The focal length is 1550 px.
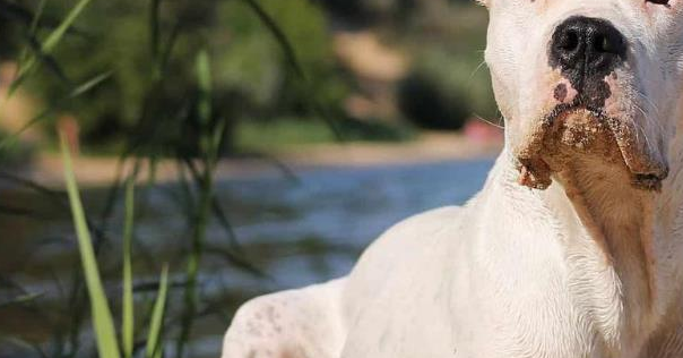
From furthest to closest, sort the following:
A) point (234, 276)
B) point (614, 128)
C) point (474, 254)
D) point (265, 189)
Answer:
point (265, 189) → point (234, 276) → point (474, 254) → point (614, 128)

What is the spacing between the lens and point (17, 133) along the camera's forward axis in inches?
185

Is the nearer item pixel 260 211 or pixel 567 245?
pixel 567 245

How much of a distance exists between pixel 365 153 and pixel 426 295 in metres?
37.4

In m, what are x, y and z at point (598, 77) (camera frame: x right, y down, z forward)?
(0.54, -0.21, 3.24)

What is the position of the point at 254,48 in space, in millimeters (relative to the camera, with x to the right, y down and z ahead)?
(-2382, -3616, 43290)

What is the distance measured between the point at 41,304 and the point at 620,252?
284 inches

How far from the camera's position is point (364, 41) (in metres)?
59.2

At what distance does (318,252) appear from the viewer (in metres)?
13.7

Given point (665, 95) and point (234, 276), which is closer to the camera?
point (665, 95)

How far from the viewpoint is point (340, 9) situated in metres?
62.4

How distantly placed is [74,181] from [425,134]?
45940mm

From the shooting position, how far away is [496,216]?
3830mm

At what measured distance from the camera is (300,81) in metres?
5.55

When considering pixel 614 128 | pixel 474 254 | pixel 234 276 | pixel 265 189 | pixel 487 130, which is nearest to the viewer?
pixel 614 128

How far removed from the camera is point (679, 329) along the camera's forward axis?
3.66 meters

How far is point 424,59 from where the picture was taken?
168ft

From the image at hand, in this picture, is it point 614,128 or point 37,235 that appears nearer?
point 614,128

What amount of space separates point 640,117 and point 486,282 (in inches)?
26.0

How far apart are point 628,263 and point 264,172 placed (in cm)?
3223

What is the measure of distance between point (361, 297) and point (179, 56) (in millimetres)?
2603

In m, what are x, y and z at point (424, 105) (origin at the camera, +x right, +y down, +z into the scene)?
(2.71, -2.38, 50.37)

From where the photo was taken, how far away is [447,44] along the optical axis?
55610mm
